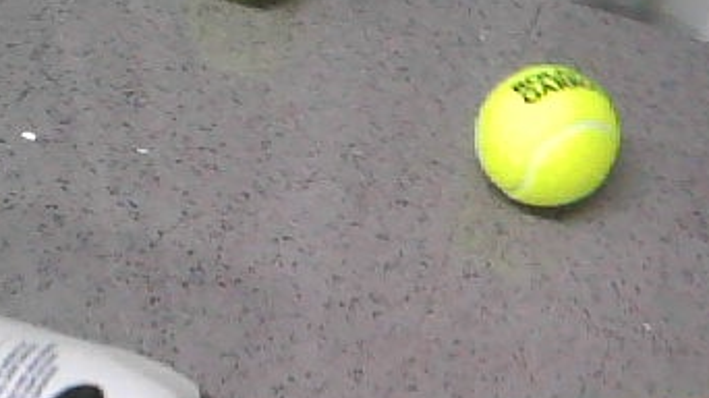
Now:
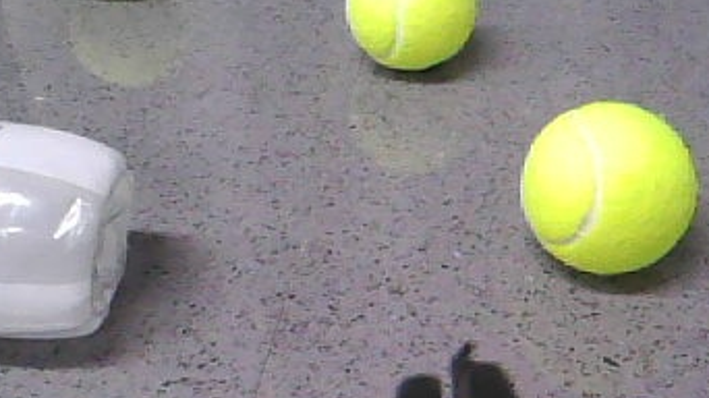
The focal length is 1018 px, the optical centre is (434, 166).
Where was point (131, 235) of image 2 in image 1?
[211, 388]
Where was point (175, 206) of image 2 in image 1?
[258, 355]
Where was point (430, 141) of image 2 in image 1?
[528, 313]
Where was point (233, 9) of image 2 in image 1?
[357, 45]
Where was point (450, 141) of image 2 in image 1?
[549, 318]
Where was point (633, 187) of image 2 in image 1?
out of view
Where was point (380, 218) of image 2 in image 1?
out of view
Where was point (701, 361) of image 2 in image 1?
out of view
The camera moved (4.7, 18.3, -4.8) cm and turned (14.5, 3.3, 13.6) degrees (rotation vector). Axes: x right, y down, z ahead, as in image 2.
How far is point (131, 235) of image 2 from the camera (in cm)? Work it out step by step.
Same point in image 1: (211, 388)
Lens distortion: small
Corrected for the turn = (211, 388) rotated by (-14.5, -3.3, -13.6) degrees = (221, 745)
Disparity in y = 745 − 235 = 510 px
Pixels from centre = 745 − 166 = 579 px
Depth = (focal length × move down − pixels from centre × move ahead) / disparity = (1018 × 18.3 − 579 × (-4.8)) / 510 = (18629.4 − (-2779.2)) / 510 = 21408.6 / 510 = 42.0 cm
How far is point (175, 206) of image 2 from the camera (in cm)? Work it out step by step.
Same point in image 1: (258, 355)
Lens distortion: small
Corrected for the turn = (258, 355) rotated by (-14.5, -3.3, -13.6) degrees = (266, 691)
Disparity in y = 691 − 206 = 485 px
Pixels from centre = 691 − 166 = 525 px
Depth = (focal length × move down − pixels from centre × move ahead) / disparity = (1018 × 18.3 − 525 × (-4.8)) / 485 = (18629.4 − (-2520)) / 485 = 21149.4 / 485 = 43.6 cm
